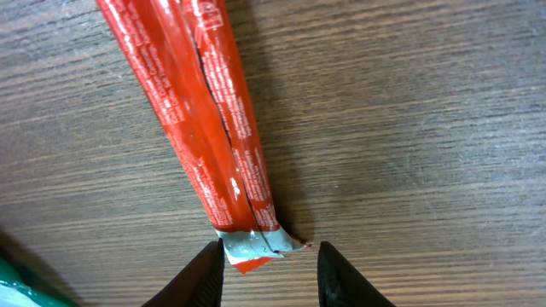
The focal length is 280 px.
What planar move lines the claw up with the red snack packet, no forward motion in mm? Format: JSON Count left and down as positive. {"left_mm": 26, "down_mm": -70}
What's the camera depth reading for the red snack packet in mm? Format: JSON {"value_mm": 65}
